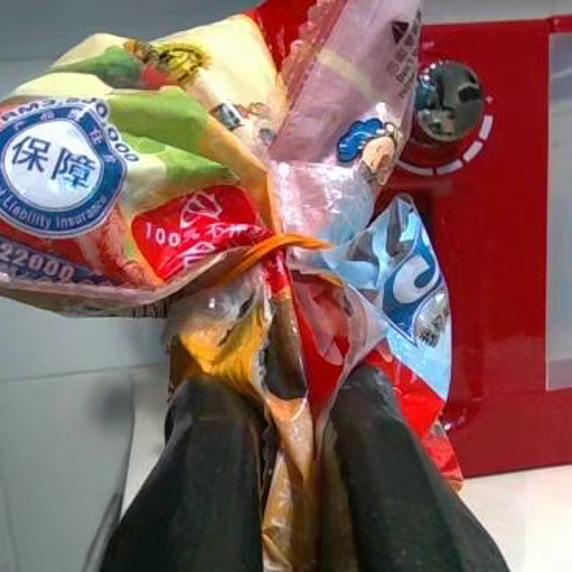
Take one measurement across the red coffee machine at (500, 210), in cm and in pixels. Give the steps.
Physical size: about 26.6 cm
Opposite edges: (484, 472), (512, 22)
Apparent size = sqrt((512 - 484)^2 + (472 - 22)^2) = 451 px
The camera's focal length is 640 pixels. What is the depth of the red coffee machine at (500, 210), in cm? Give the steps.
Depth = focal length * physical size / apparent size = 640 * 26.6 / 451 = 37.7 cm
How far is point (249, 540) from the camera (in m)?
0.06
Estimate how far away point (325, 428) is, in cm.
8.0
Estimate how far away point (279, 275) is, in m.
0.10
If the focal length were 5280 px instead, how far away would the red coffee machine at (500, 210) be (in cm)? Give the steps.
Depth = focal length * physical size / apparent size = 5280 * 26.6 / 451 = 311.4 cm
